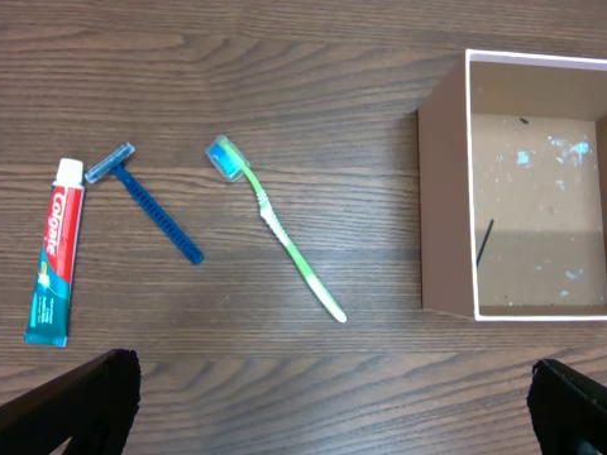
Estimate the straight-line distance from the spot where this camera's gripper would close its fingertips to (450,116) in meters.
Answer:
0.257

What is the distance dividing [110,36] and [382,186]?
0.897 feet

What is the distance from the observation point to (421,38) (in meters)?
0.387

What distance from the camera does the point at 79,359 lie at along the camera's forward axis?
13.17 inches

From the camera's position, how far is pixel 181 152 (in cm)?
36.0

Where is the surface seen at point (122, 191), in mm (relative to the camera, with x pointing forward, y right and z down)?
(353, -150, -30)

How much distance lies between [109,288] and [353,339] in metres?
0.205

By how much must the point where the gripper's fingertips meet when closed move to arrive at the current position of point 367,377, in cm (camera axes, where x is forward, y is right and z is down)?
(24.9, 4.9, 9.3)

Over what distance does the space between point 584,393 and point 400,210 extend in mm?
298

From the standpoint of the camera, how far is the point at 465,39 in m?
0.389

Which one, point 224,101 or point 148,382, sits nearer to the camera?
point 148,382

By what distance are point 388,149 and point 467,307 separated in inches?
6.51

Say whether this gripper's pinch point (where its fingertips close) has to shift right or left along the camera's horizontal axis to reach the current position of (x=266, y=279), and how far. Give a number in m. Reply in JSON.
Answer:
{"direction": "left", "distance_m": 0.037}

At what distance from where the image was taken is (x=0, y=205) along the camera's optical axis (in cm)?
34.7

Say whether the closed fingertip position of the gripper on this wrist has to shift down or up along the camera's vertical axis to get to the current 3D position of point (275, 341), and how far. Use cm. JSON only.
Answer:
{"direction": "down", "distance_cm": 6.1}

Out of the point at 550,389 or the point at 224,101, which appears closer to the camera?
the point at 550,389

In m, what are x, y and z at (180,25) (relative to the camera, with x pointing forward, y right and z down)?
(0.375, -0.110, -0.181)

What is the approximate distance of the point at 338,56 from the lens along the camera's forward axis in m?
0.380

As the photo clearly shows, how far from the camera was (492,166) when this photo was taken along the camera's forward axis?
1.224 ft

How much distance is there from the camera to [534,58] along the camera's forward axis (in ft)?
0.926

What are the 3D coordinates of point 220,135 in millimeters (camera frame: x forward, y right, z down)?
(364, -71, -80)

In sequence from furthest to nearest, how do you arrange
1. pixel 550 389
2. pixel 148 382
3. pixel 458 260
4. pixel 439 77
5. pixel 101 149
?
pixel 439 77
pixel 101 149
pixel 148 382
pixel 458 260
pixel 550 389

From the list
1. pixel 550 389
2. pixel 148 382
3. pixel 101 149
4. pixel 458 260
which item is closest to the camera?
pixel 550 389

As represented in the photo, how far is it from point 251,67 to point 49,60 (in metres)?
0.170

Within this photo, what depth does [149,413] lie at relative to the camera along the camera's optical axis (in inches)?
13.08

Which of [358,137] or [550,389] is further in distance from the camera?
[358,137]

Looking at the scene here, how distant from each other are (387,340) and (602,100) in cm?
28.2
